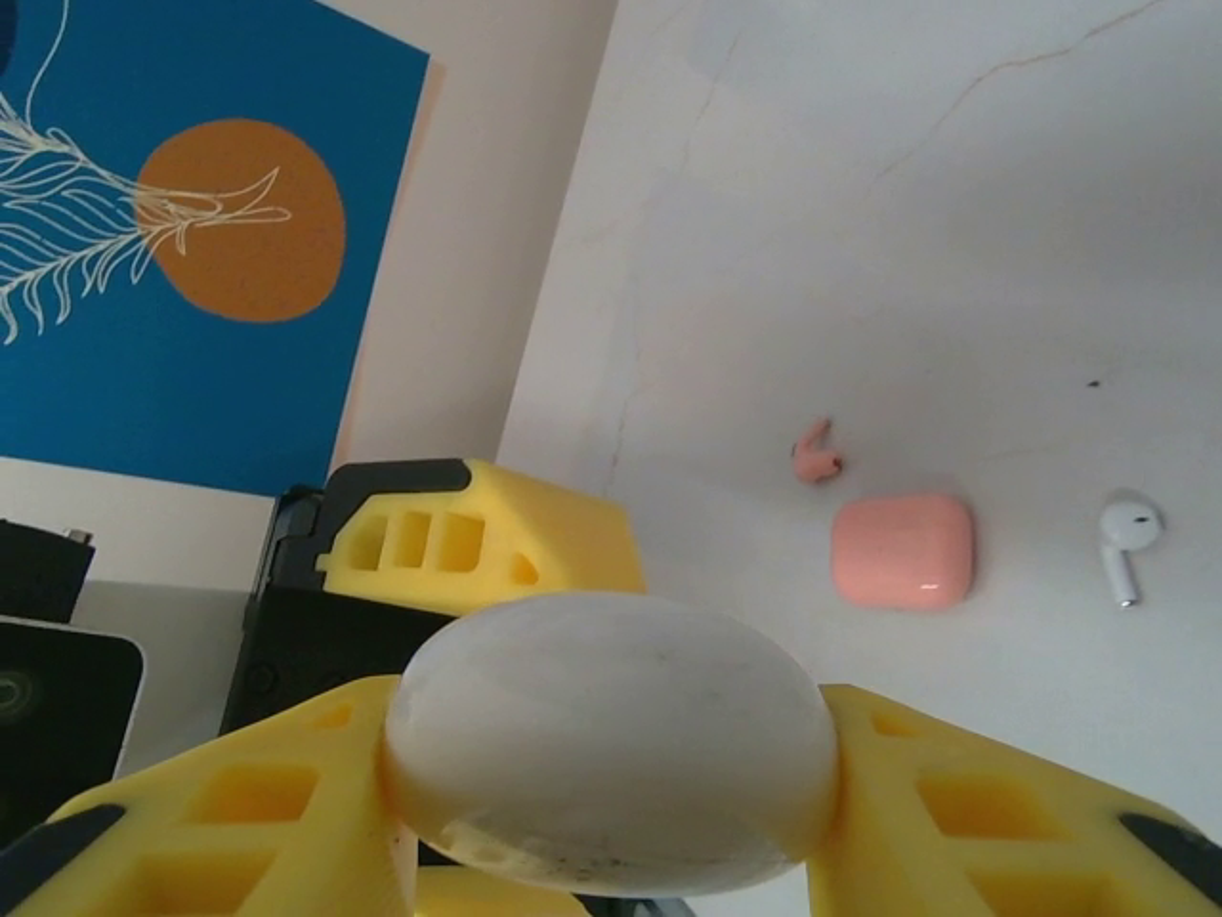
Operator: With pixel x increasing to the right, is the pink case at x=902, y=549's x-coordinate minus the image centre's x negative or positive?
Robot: Positive.
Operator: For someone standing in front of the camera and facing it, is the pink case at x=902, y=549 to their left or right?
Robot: Left.
